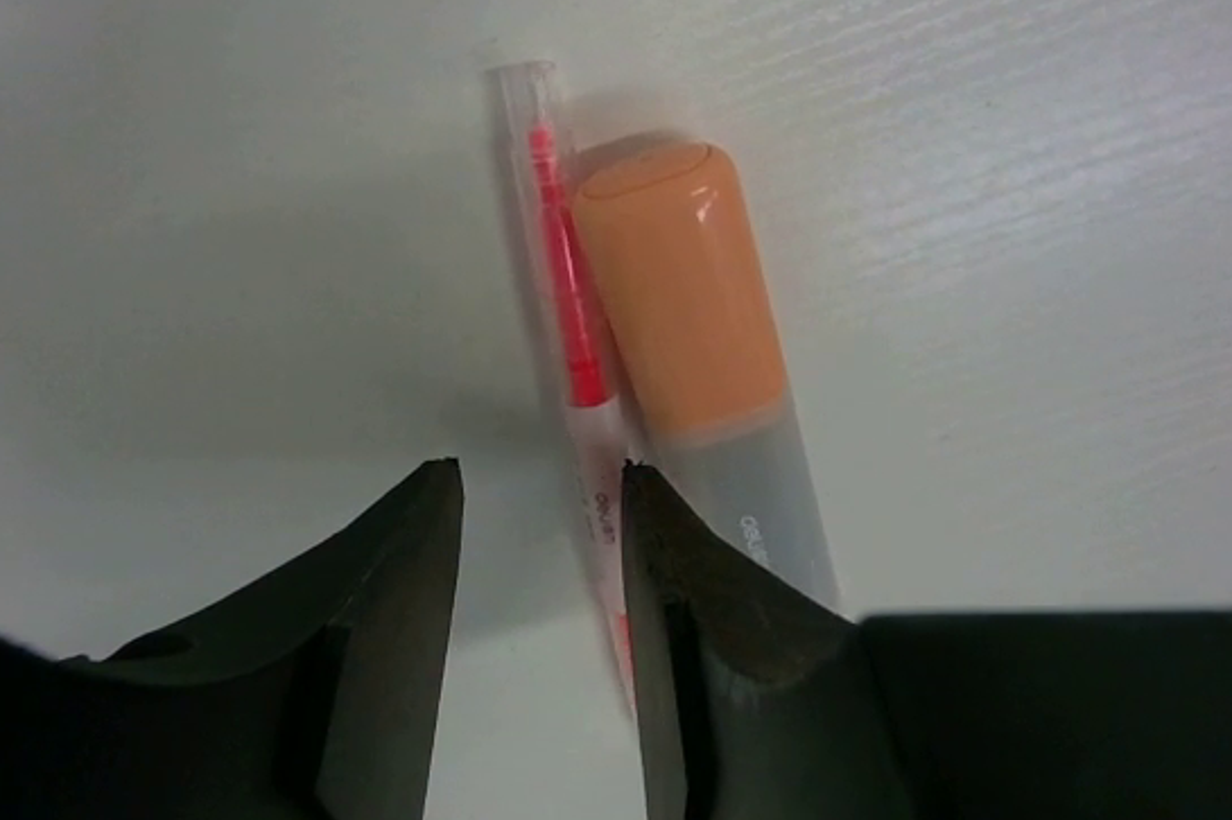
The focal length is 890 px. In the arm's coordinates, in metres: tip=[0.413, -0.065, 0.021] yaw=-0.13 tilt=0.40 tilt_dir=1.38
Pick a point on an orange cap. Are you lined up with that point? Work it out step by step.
Orange cap: at (663, 222)
Spot straight below the gripper: (534, 451)
Gap right in the picture ≈ 0.019 m
Gap up in the picture ≈ 0.046 m
Picture right, in the arm's axes = (cos(yaw), sin(yaw)) = (cos(-0.13), sin(-0.13)) = (0.992, -0.130)
Picture up, in the arm's axes = (-sin(yaw), cos(yaw)) = (0.130, 0.992)
Move = gap right × picture right + gap up × picture up = 0.019 × (0.992, -0.130) + 0.046 × (0.130, 0.992) = (0.025, 0.043) m
Goal = tip + move = (0.413, -0.065) + (0.025, 0.043) = (0.438, -0.022) m
Distance to move = √(0.025² + 0.043²) = 0.050 m
Lined up (within 0.02 m)? 0.050 ≥ 0.02, so no
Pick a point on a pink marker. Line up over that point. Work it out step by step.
Pink marker: at (543, 156)
Spot straight below the gripper: (534, 451)
Gap right in the picture ≈ 0.003 m
Gap up in the picture ≈ 0.053 m
Picture right, in the arm's axes = (cos(yaw), sin(yaw)) = (cos(-0.13), sin(-0.13)) = (0.992, -0.130)
Picture up, in the arm's axes = (-sin(yaw), cos(yaw)) = (0.130, 0.992)
Move = gap right × picture right + gap up × picture up = 0.003 × (0.992, -0.130) + 0.053 × (0.130, 0.992) = (0.010, 0.052) m
Goal = tip + move = (0.413, -0.065) + (0.010, 0.052) = (0.423, -0.013) m
Distance to move = √(0.010² + 0.052²) = 0.053 m
Lined up before moving (within 0.02 m)? 0.053 ≥ 0.02, so no
